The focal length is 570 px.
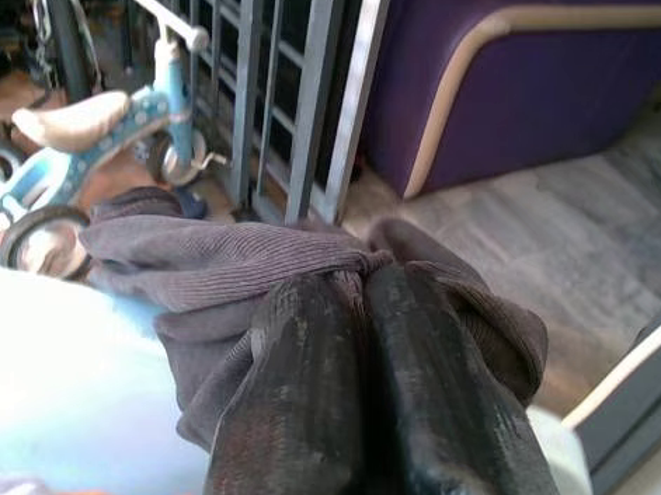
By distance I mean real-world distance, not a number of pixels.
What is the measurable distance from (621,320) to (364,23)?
779mm

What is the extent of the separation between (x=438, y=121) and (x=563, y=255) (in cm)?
41.7

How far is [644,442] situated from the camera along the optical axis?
58.7 cm

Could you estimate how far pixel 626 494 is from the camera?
667 millimetres

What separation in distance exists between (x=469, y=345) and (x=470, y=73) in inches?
47.58

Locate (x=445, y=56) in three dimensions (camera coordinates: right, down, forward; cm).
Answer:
(23.1, -38.5, 115.3)

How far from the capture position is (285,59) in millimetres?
1077

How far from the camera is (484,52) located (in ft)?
3.843

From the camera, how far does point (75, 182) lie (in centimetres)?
109.2

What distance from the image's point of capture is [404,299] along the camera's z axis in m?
0.080

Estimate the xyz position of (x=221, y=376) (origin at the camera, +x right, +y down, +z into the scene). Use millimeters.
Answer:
(-21, 25, 107)

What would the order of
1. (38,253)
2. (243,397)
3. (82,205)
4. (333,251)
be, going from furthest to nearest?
(82,205), (38,253), (333,251), (243,397)

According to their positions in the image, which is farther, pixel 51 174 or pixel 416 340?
pixel 51 174

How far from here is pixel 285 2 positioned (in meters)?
1.031

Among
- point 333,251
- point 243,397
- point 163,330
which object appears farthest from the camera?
point 163,330

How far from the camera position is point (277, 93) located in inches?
44.43

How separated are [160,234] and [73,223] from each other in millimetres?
957

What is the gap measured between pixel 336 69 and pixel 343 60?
0.064 feet

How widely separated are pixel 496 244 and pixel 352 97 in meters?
0.477

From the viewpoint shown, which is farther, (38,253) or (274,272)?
(38,253)

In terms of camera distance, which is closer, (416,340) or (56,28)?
(416,340)

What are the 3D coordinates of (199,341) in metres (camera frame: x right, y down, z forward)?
(-0.032, 0.023, 0.137)

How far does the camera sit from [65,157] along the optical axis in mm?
1068
